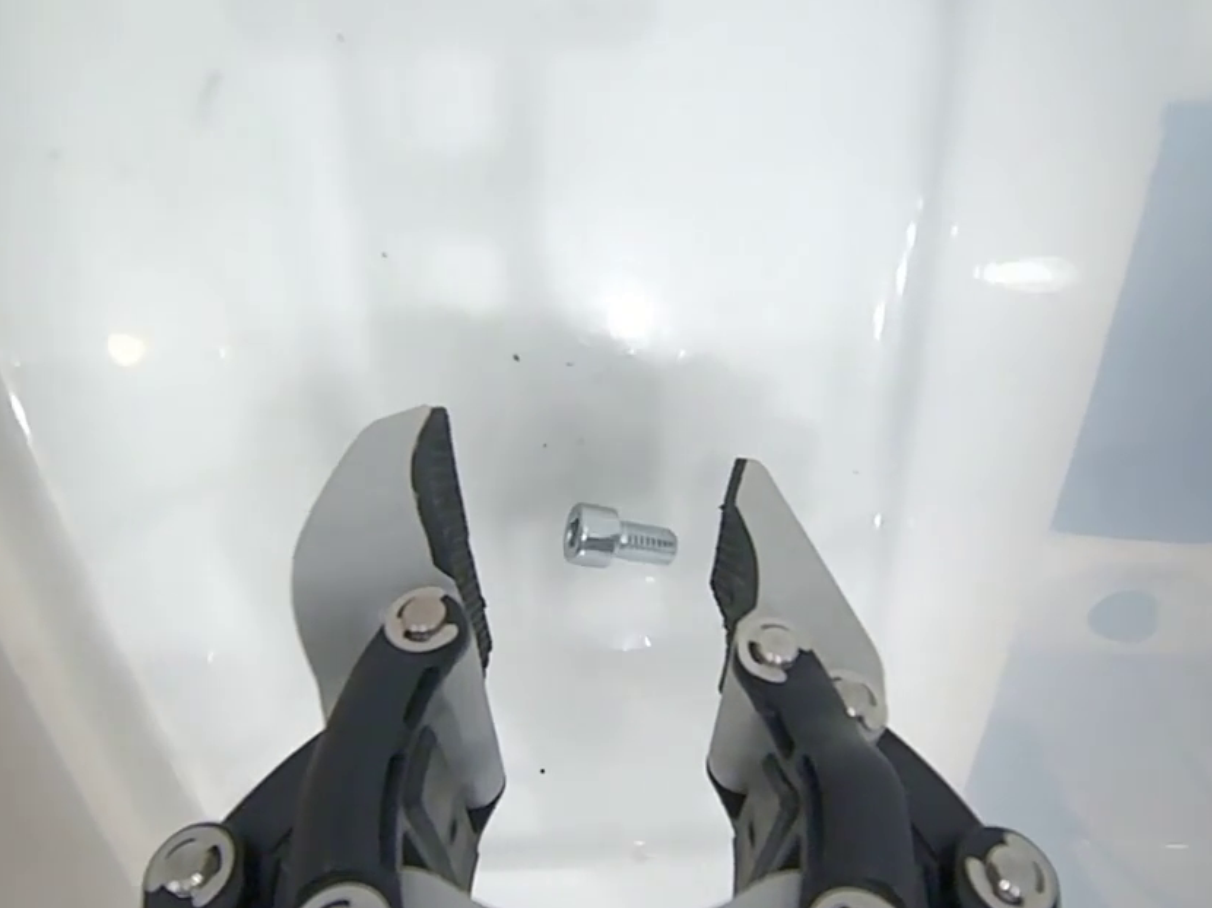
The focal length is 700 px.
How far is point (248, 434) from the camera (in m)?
0.138
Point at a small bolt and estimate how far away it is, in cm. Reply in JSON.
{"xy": [622, 540], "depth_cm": 14.6}
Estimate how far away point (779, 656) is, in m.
0.091
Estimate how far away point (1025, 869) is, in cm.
7.1
